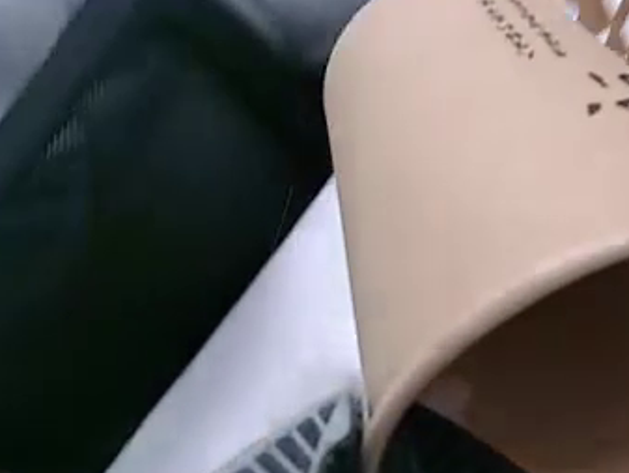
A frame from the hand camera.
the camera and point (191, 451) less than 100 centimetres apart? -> Yes
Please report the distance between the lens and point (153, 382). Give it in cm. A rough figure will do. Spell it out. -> Sixty-seven centimetres
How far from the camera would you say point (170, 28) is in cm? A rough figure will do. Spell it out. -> Fifty-two centimetres
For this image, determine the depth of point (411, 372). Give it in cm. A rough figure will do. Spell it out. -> Eleven centimetres
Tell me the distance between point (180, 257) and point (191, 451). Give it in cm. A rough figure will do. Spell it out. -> Fourteen centimetres
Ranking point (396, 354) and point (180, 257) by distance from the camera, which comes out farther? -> Point (180, 257)
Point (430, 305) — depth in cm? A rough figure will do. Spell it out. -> Eleven centimetres
